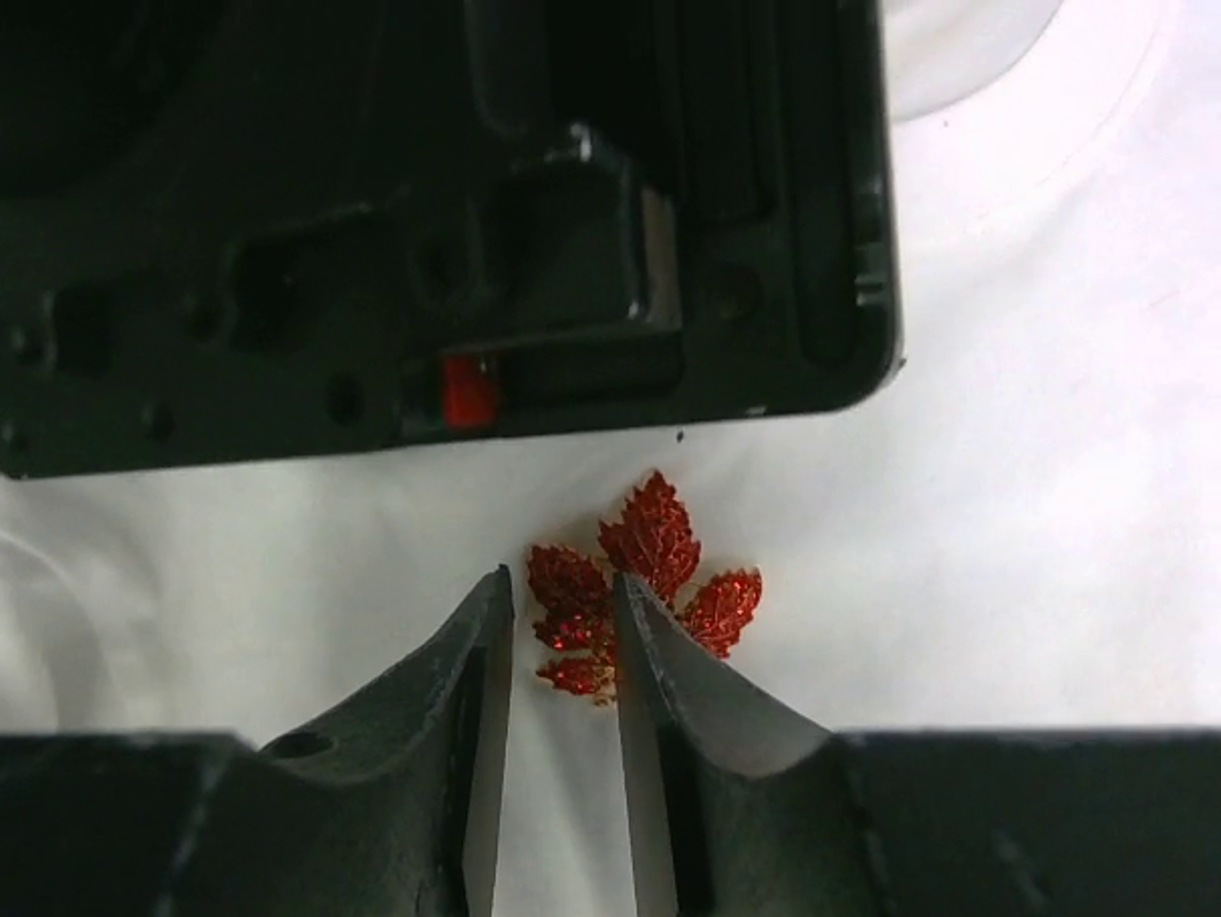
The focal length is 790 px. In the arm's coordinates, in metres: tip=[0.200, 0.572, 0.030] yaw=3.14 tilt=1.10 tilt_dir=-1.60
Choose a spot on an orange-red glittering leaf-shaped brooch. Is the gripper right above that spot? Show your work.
Orange-red glittering leaf-shaped brooch: pixel (653, 545)
Spot straight below the gripper: (560, 600)
Gap right in the image ≈ 0.019 m
Gap up in the image ≈ 0.010 m
Image right, in the arm's axes = (cos(yaw), sin(yaw)) = (cos(3.14), sin(3.14)) = (-1.000, 0.002)
Image up, in the arm's axes = (-sin(yaw), cos(yaw)) = (-0.002, -1.000)
Move = gap right × image right + gap up × image up = 0.019 × (-1.000, 0.002) + 0.010 × (-0.002, -1.000) = (-0.019, -0.010) m
Target = tip + move = (0.200, 0.572) + (-0.019, -0.010) = (0.181, 0.562) m
Length of the move = √((-0.019)² + (-0.010)²) = 0.021 m
Lined up (within 0.02 m)? 0.021 ≥ 0.02, so no
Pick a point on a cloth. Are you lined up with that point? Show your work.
Cloth: pixel (986, 545)
Spot straight below the gripper: (560, 600)
Gap right in the image ≈ 0.091 m
Gap up in the image ≈ 0.010 m
Image right, in the arm's axes = (cos(yaw), sin(yaw)) = (cos(3.14), sin(3.14)) = (-1.000, 0.002)
Image up, in the arm's axes = (-sin(yaw), cos(yaw)) = (-0.002, -1.000)
Move = gap right × image right + gap up × image up = 0.091 × (-1.000, 0.002) + 0.010 × (-0.002, -1.000) = (-0.091, -0.010) m
Target = tip + move = (0.200, 0.572) + (-0.091, -0.010) = (0.109, 0.562) m
Length of the move = √((-0.091)² + (-0.010)²) = 0.092 m
Lined up (within 0.02 m)? 0.092 ≥ 0.02, so no
